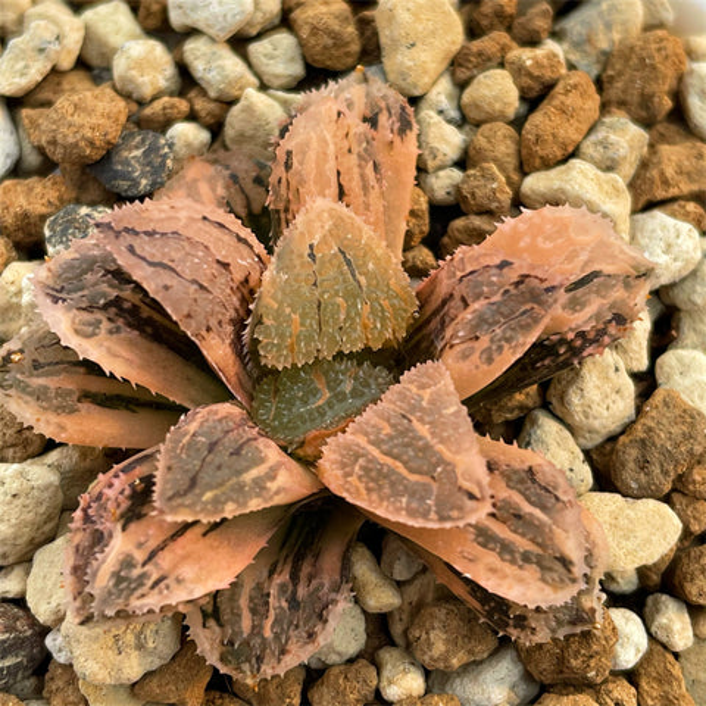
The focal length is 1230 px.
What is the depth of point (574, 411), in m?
0.110
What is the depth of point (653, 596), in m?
0.108
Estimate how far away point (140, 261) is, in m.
0.093
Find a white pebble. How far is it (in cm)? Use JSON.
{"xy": [580, 191], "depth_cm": 11.2}
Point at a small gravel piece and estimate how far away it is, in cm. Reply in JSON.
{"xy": [218, 68], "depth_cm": 11.8}
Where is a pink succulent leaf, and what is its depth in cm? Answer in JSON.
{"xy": [152, 546], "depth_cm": 8.8}
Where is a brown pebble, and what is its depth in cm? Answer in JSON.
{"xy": [559, 122], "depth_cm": 11.5}
